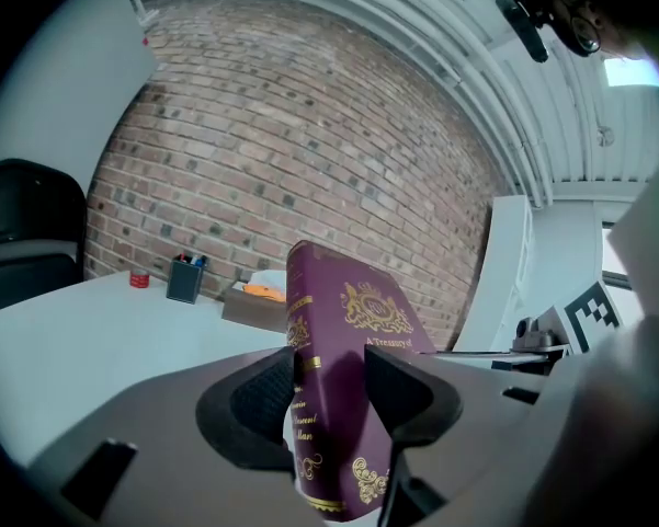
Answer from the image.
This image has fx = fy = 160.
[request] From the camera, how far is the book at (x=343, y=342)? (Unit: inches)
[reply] Around 4.3 inches.
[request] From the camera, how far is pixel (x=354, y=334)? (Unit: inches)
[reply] Around 4.5 inches.
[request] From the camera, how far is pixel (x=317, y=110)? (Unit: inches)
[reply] Around 20.2 inches.
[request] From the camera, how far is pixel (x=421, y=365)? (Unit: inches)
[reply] Around 2.6 inches.
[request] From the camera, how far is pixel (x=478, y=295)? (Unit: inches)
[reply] Around 35.0 inches.
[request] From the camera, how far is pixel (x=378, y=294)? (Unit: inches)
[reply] Around 6.0 inches.
